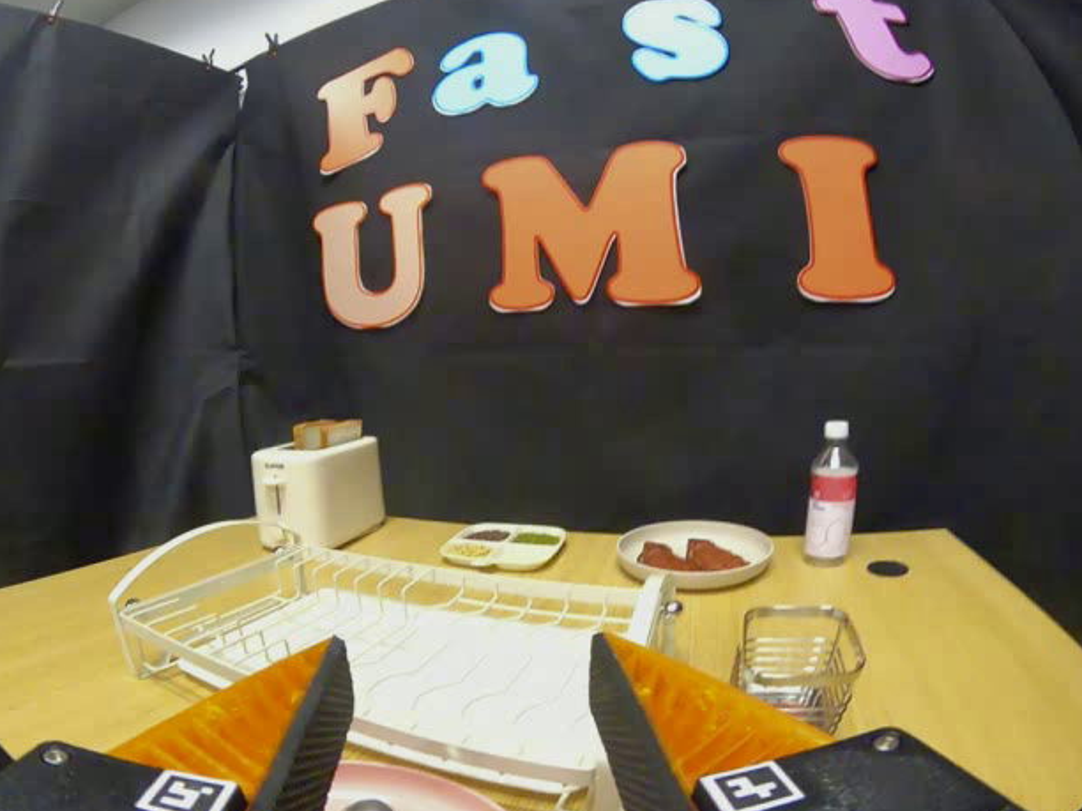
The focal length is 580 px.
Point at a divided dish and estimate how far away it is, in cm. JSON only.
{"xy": [504, 548], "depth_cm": 72.9}
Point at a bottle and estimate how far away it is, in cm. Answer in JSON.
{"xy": [831, 495], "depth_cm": 56.9}
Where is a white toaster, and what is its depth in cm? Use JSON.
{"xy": [317, 486], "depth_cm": 73.7}
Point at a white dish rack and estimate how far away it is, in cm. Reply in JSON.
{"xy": [395, 635], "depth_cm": 48.9}
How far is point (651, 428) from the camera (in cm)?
85.7
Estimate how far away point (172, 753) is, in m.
0.078
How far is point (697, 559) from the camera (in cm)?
62.7
